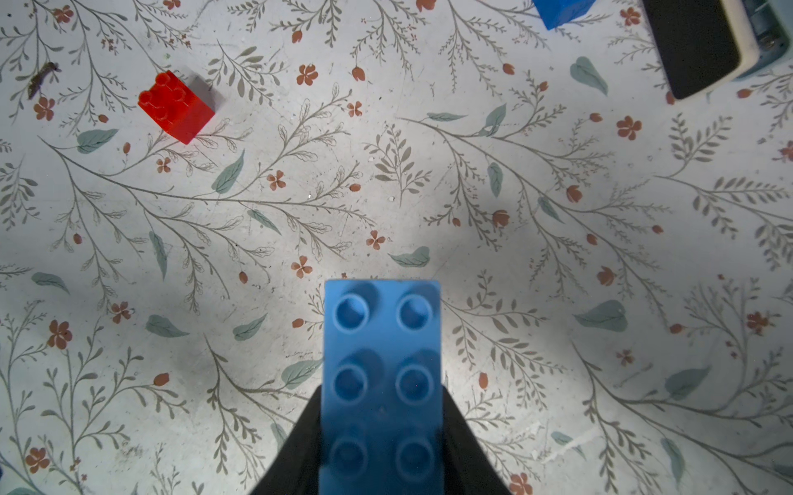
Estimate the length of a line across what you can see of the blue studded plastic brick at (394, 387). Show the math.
True size: about 2.8 cm
Opposite edges: (322, 387), (441, 387)
Size in the image = 441 - 322 = 119 px
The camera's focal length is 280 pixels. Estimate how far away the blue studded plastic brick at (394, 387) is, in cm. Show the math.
Depth = focal length * true size / size in the image = 280 * 2.8 / 119 = 6.6 cm
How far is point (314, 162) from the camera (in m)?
0.203
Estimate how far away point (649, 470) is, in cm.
17.2
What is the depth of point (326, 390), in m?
0.066
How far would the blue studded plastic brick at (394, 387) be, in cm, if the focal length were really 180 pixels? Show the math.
Depth = focal length * true size / size in the image = 180 * 2.8 / 119 = 4.2 cm
